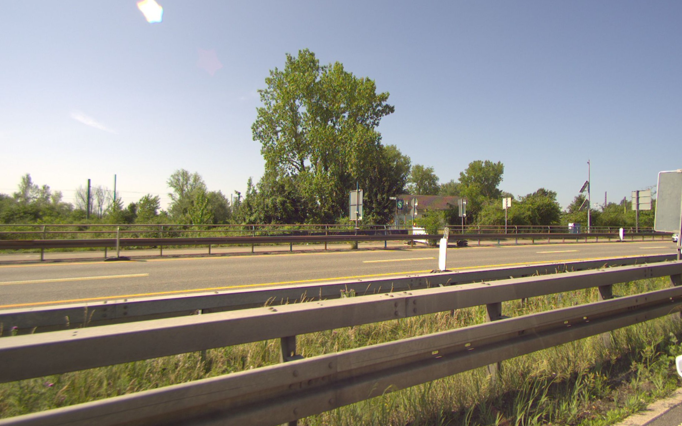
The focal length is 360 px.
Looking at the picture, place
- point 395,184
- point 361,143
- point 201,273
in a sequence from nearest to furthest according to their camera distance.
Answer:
point 201,273, point 361,143, point 395,184

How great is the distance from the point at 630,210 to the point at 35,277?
58.2 meters

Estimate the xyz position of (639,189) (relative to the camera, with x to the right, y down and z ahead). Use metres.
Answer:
(35.08, -2.71, 43.01)

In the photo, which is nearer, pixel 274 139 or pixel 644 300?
pixel 644 300

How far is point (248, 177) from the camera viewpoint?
2847 centimetres

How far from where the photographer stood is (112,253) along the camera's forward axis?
14.0 m

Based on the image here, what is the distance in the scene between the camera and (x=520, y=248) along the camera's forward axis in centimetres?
2091

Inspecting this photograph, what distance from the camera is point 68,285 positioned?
9.16 metres

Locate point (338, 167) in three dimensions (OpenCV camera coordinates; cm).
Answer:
(-24, -365, 3066)

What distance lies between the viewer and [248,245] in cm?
1928

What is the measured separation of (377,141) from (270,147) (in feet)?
44.2

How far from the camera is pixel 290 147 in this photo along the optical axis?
4176 cm

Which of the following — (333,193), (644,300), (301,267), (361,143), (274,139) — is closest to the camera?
(644,300)

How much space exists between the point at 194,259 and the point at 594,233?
40.9 meters

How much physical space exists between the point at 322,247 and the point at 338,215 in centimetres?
1143

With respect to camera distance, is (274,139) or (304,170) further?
(274,139)

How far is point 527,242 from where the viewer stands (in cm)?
2607

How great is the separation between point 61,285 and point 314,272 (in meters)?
6.64

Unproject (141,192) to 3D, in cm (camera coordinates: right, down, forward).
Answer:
(-3013, -297, 5486)

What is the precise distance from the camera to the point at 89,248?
16.6 metres

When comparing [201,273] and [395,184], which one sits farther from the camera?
[395,184]

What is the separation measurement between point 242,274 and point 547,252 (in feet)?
53.4

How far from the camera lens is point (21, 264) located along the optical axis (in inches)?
461
